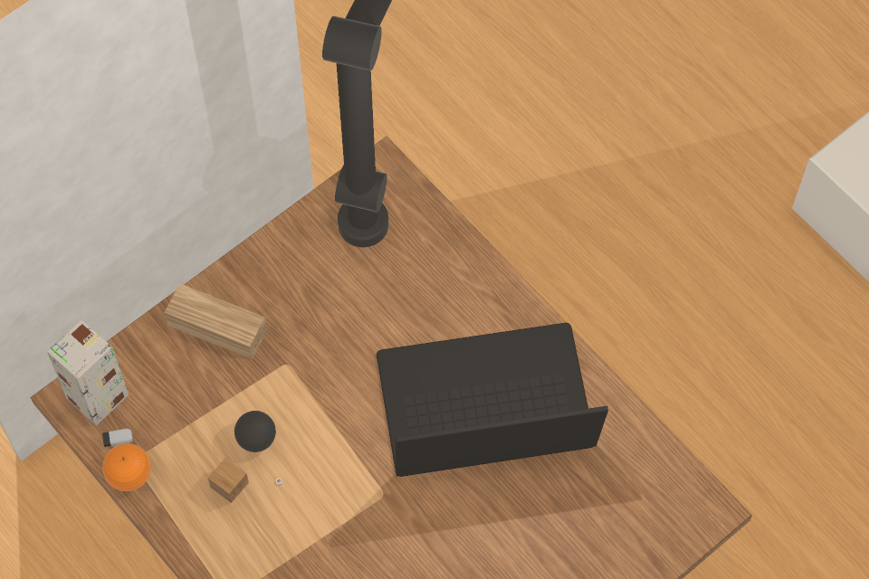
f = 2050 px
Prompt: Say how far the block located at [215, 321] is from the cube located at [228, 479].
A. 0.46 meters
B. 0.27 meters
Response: B. 0.27 meters

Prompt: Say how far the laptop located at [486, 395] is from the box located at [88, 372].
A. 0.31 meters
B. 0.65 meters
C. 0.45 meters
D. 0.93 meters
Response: B. 0.65 meters

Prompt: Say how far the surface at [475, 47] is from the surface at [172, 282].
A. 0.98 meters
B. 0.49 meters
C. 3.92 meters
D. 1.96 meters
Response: A. 0.98 meters

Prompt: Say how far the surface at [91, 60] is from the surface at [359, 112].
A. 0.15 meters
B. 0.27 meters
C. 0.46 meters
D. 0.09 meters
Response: C. 0.46 meters

